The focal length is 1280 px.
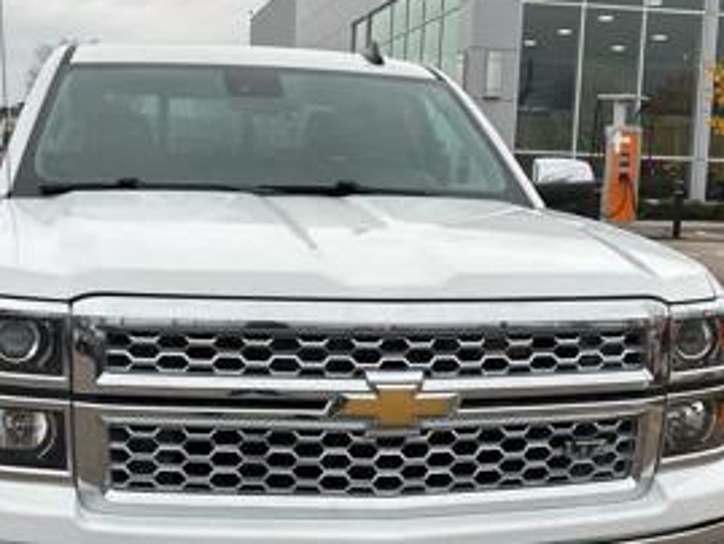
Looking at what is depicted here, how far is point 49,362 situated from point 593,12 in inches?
1093

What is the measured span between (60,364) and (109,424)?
15 centimetres

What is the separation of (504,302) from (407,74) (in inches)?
90.4

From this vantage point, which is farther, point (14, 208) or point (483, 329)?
point (14, 208)

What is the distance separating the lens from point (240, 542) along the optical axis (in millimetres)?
2505

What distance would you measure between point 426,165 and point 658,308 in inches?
61.5

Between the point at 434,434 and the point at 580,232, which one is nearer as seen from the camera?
the point at 434,434

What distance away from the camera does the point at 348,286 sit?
262 cm

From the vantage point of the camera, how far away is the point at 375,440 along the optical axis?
263 centimetres

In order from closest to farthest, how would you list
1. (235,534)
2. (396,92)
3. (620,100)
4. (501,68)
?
(235,534) < (396,92) < (620,100) < (501,68)

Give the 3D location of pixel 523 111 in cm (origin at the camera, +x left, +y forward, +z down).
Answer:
(-359, 2878, -356)

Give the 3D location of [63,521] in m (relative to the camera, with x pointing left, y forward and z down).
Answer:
(0.59, 2.51, 0.49)

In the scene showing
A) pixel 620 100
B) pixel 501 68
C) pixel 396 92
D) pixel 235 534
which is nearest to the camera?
pixel 235 534

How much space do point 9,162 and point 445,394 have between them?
1.90 meters

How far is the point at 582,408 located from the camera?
2793 mm

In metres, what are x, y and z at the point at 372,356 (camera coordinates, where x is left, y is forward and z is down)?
(-0.02, 2.62, 0.17)

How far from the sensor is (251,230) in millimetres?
3053

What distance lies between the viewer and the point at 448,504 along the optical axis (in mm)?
2673

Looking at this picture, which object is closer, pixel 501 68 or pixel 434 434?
pixel 434 434

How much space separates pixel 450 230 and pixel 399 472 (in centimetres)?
83

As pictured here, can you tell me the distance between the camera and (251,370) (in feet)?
8.45

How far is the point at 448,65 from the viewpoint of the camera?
1171 inches

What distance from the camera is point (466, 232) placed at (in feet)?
10.7
